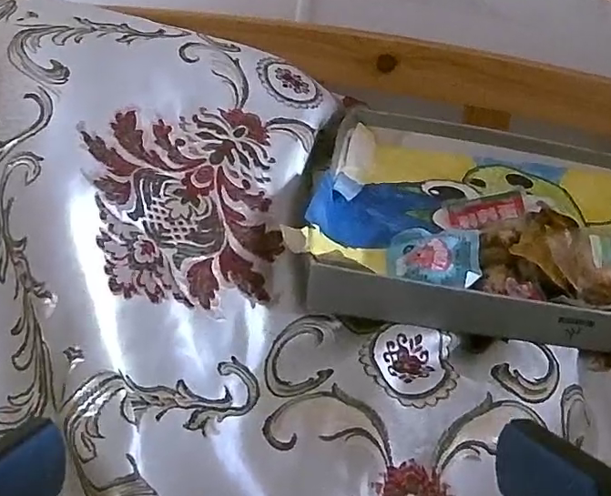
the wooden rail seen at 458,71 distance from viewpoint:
63.3 cm
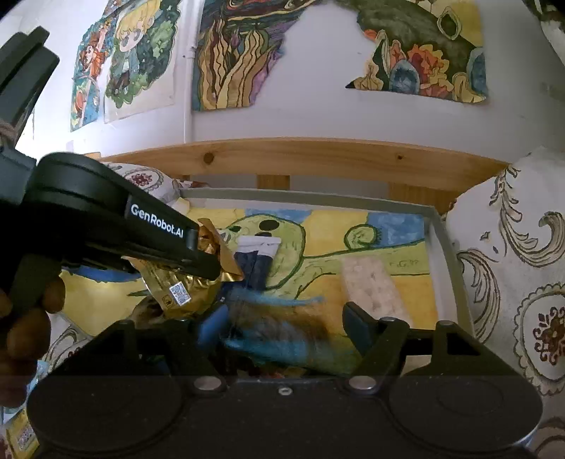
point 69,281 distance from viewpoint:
20.5 cm
